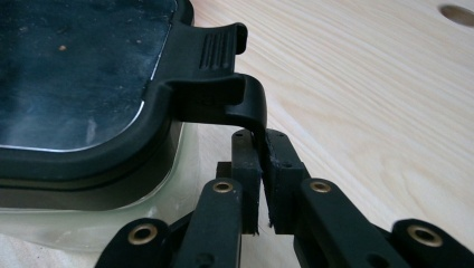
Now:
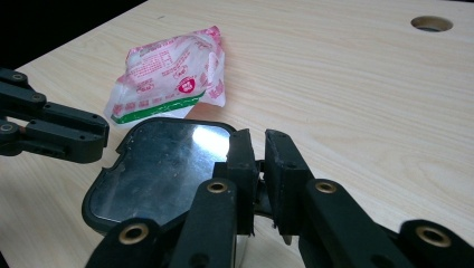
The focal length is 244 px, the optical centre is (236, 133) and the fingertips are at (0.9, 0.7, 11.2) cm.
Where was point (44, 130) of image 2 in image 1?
out of view
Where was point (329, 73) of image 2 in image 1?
[327, 34]
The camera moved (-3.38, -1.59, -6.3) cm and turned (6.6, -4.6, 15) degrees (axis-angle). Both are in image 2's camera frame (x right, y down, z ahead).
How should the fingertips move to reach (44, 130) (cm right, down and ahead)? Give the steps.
Same point in image 1: out of view, so can't triangulate
Depth by eye ≈ 14.1 cm
Right of the camera ≈ -11.3 cm
Down from the camera ≈ -0.2 cm
From the fingertips = (right, down, depth) − fingertips = (-11.3, -0.2, 14.1) − (0.9, 0.7, 11.2) = (-12.2, -0.9, 2.9) cm
If I closed now, would that point be between the fingertips? no
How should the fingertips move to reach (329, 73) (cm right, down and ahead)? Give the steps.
Same point in image 1: (327, 34)
Lens distortion: small
With the camera's turn undone = (327, 34) rotated by (-6.6, 4.6, -15) degrees = (320, 41)
Disparity in y = 41 − 73 = -32 px
Pixels from centre = 41 − 133 = -92 px
Depth = (focal length × move down − pixels from centre × move ahead) ÷ disparity = (244 × (-1.59) − (-92) × (-6.3)) ÷ (-32) = (-387.96 − 579.6) ÷ (-32) = -967.56 ÷ (-32) = 30.2 cm
Right of the camera ≈ 11.5 cm
Down from the camera ≈ -7.6 cm
From the fingertips = (right, down, depth) − fingertips = (11.5, -7.6, 30.2) − (0.9, 0.7, 11.2) = (10.6, -8.3, 19.0) cm
If I closed now, would that point be between the fingertips? no
